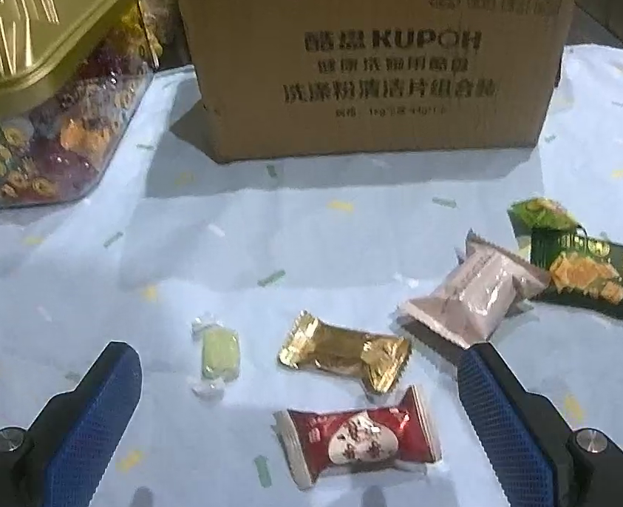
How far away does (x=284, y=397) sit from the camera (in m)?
0.199

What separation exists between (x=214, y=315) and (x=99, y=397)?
14.0 cm

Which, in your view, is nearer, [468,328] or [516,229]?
[468,328]

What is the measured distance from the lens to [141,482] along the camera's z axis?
174 millimetres

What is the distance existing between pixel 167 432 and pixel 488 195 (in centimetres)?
22.8

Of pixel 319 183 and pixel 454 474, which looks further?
pixel 319 183

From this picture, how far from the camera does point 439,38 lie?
0.231 meters

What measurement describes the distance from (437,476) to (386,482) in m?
0.022

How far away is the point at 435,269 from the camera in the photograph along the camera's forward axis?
23.8 centimetres

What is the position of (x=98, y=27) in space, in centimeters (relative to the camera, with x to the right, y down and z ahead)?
(-15.9, -16.7, 28.3)

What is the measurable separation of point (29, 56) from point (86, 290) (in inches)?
6.01

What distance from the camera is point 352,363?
19.9 cm

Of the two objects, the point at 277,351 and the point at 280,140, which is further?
the point at 280,140

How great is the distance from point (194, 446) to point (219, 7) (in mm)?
220

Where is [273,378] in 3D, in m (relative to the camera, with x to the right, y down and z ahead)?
(-0.018, 0.058, 0.205)

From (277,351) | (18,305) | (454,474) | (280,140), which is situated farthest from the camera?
(280,140)

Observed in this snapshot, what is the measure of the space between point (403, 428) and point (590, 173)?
0.231 metres

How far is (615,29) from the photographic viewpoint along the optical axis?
1.011 metres

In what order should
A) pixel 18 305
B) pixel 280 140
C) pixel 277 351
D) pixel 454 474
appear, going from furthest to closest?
pixel 280 140, pixel 18 305, pixel 277 351, pixel 454 474

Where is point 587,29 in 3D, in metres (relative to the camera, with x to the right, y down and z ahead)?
(0.359, -0.280, 0.455)

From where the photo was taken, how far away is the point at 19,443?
68 millimetres

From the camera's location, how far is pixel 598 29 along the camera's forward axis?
458 mm

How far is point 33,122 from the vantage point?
0.812ft
